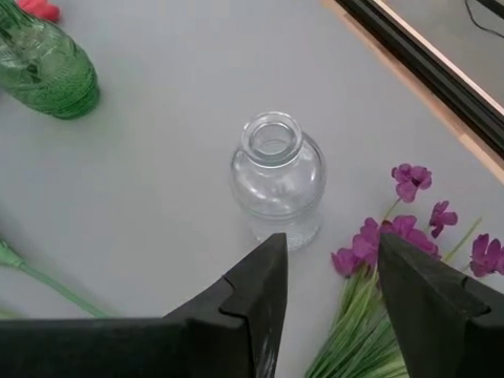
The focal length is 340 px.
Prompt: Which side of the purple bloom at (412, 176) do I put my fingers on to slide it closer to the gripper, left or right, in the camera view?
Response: Right.

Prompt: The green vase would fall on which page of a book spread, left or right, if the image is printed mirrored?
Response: Right.

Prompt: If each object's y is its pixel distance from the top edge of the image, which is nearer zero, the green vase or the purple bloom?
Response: The green vase.

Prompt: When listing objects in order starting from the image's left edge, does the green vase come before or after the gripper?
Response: Before.

